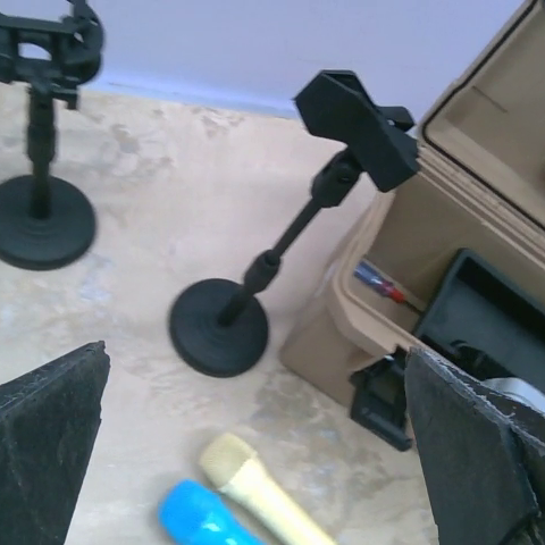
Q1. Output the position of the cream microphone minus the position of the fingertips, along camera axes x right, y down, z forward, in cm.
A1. (-3.4, 14.0, 27.0)

